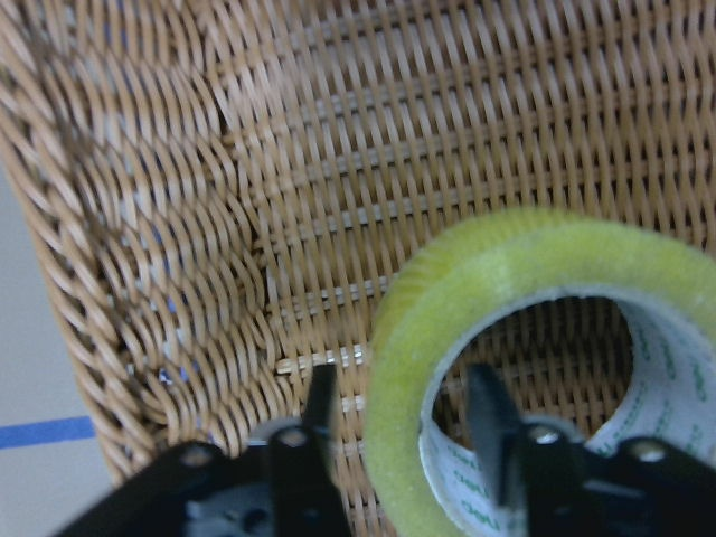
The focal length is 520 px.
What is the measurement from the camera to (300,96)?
17.9 centimetres

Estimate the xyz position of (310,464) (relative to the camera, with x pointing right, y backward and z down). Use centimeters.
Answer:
(-1.1, -10.4, 3.9)

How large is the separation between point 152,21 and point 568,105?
0.459 ft

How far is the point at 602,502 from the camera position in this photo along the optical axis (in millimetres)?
97

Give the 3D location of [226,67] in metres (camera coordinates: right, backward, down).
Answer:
(-0.048, -0.178, -0.068)

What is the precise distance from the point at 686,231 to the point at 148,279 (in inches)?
7.14

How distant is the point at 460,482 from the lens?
0.18 metres

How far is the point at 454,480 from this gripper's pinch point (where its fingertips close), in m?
0.04

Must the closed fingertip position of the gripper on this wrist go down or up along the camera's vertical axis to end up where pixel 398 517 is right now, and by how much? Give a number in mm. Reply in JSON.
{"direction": "down", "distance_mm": 34}

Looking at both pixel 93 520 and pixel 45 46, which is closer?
pixel 93 520

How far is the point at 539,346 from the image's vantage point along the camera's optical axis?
19.4 centimetres

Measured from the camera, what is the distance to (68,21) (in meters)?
0.15

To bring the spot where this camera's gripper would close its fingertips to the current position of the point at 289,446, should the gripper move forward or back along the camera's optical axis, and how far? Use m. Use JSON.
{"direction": "back", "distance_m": 0.049}

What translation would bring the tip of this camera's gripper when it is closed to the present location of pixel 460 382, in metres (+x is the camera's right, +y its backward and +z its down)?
(0.024, -0.038, 0.005)

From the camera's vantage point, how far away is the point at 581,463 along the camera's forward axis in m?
0.10

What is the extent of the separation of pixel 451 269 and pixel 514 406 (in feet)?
0.12

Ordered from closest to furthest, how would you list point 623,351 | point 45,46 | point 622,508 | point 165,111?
point 622,508, point 45,46, point 165,111, point 623,351

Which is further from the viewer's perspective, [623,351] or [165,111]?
[623,351]

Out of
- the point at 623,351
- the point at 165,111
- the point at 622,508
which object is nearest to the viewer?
the point at 622,508

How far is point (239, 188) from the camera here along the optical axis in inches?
7.34

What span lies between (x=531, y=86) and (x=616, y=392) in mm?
116

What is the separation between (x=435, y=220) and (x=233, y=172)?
7.3 centimetres

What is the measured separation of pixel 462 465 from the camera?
0.19 metres

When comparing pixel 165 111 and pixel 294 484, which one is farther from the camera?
pixel 165 111

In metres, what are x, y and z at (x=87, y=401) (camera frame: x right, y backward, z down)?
(-0.079, -0.148, 0.038)

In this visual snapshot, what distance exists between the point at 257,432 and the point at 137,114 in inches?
4.16

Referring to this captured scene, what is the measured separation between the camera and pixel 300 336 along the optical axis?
197mm
